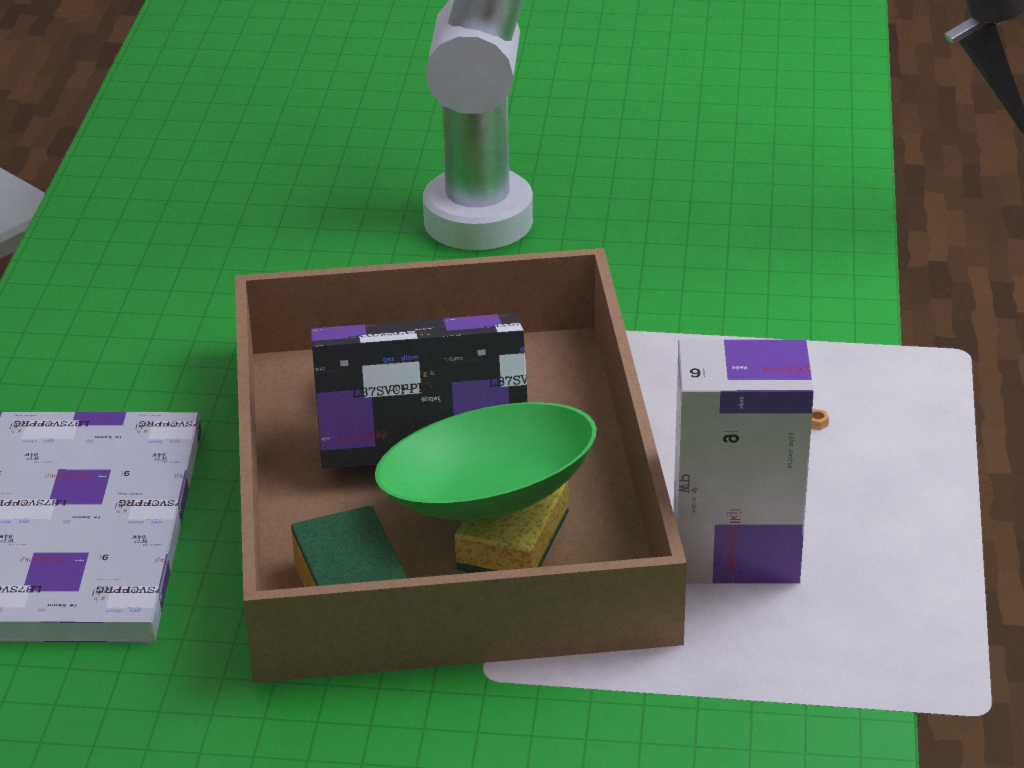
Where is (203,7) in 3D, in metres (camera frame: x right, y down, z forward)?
(-0.321, -0.392, 2.450)

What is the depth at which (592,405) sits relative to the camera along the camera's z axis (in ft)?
6.12

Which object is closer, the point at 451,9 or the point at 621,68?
the point at 451,9

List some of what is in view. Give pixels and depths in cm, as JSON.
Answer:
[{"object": "box", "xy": [742, 459], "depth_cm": 162.6}, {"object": "nut", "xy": [819, 419], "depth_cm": 183.7}]

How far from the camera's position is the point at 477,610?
160.2cm

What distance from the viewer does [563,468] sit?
64.41 inches

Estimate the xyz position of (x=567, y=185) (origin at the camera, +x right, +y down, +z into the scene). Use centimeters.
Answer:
(5.1, -18.1, 214.7)

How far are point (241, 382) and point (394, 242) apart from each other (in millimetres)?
337

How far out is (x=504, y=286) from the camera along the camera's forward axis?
6.303 ft

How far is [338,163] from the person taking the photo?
7.172 ft

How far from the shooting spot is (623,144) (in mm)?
2205

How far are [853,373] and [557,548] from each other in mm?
326

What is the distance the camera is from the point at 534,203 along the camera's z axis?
2122 mm

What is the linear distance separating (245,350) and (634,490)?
31.8 cm

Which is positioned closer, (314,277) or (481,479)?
(481,479)

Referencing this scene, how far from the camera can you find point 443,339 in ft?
5.75

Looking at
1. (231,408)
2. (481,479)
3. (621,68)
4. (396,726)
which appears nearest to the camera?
(396,726)

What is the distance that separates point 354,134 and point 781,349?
719 millimetres
